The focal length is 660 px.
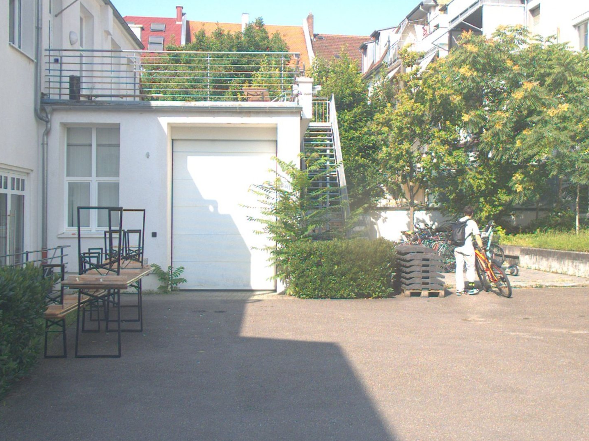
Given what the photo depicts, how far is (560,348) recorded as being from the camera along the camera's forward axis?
805 cm

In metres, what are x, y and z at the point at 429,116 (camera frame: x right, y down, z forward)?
(4.79, -3.53, 23.49)

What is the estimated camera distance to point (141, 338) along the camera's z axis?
27.2 ft

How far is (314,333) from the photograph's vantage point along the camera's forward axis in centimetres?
893

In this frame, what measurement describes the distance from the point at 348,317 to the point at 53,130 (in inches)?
319

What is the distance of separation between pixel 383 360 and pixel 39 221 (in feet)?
32.5

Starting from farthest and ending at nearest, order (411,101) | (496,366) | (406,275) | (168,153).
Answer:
(411,101) > (168,153) > (406,275) > (496,366)

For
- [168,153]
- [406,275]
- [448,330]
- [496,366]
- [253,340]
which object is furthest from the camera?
[168,153]

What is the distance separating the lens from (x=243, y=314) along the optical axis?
10355mm

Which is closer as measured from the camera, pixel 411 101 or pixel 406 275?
pixel 406 275

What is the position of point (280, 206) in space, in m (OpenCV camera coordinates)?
(-0.29, -0.29, 14.25)

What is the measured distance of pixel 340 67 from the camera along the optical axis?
91.7 ft

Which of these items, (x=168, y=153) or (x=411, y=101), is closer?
(x=168, y=153)

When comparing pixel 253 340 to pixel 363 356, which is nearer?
pixel 363 356

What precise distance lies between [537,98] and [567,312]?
1084 centimetres

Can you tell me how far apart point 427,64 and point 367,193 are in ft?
21.0

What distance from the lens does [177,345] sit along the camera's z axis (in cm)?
782

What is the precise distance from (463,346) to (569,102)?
15.0m

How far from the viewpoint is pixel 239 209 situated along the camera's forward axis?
609 inches

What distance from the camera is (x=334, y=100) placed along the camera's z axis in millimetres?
25795

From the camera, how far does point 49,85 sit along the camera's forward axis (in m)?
15.1

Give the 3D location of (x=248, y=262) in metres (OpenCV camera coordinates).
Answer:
(-1.08, 0.93, 15.46)

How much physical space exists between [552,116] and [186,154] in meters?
11.3
